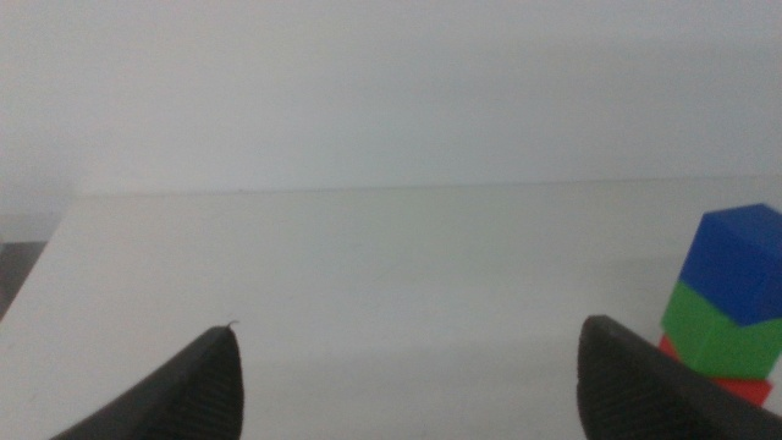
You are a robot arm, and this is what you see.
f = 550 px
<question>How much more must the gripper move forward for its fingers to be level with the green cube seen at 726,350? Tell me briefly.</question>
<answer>18.1 cm.</answer>
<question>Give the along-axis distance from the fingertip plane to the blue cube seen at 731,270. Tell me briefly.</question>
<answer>18.3 cm forward.</answer>
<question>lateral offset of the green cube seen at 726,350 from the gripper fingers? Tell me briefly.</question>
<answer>My estimate is 19.9 cm to the right.</answer>
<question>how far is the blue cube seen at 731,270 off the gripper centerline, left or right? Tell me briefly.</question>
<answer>That's 19.1 cm to the right.</answer>
